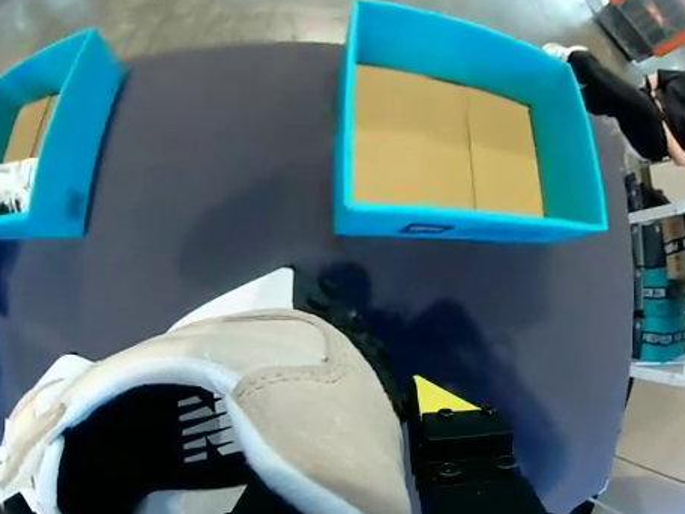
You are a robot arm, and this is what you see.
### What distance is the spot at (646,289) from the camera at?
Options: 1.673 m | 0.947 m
0.947 m

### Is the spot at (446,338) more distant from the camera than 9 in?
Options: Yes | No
Yes

